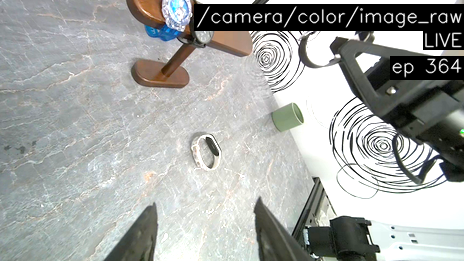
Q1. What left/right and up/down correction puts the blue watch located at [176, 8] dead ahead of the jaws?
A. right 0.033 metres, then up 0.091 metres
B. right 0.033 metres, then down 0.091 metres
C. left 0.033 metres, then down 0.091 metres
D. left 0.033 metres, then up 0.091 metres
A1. D. left 0.033 metres, then up 0.091 metres

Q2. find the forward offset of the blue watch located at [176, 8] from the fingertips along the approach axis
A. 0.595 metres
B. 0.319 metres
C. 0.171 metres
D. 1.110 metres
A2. C. 0.171 metres

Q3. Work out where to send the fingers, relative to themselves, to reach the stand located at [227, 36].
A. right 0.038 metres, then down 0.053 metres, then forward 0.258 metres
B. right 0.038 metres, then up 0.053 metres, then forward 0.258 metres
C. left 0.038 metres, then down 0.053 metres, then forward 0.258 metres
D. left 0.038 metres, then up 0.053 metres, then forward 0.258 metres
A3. B. right 0.038 metres, then up 0.053 metres, then forward 0.258 metres

